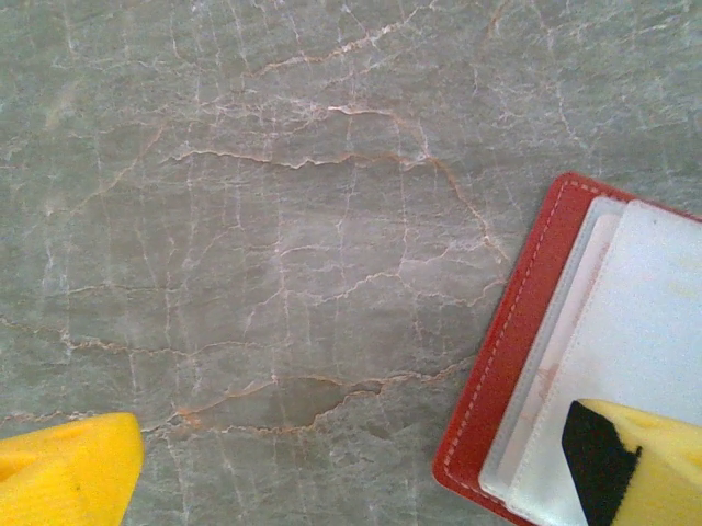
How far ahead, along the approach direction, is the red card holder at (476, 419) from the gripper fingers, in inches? Close to 1.2in.
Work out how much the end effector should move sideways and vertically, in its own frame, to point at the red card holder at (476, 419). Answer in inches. The gripper should go 1.5in to the right and 1.2in down.
